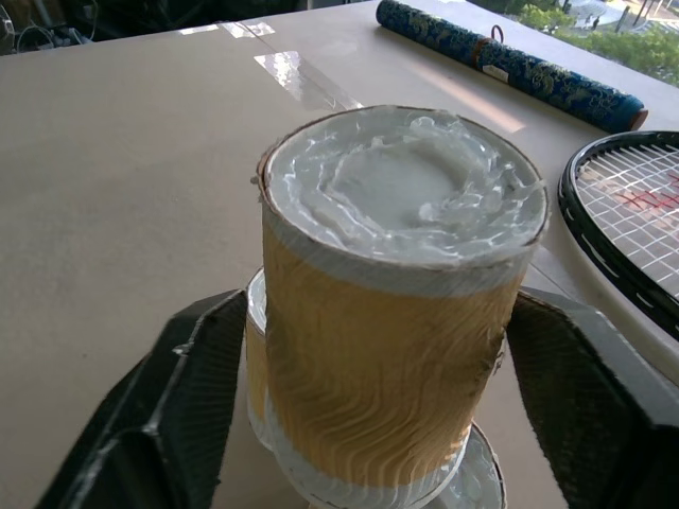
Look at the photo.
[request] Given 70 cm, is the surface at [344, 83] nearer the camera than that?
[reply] Yes
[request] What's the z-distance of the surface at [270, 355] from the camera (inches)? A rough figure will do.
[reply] About 4 in
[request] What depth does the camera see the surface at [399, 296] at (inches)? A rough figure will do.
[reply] About 3 in
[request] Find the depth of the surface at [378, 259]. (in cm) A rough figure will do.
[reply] About 6 cm
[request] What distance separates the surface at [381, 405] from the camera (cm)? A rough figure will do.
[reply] About 8 cm
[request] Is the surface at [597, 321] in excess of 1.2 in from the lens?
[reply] Yes
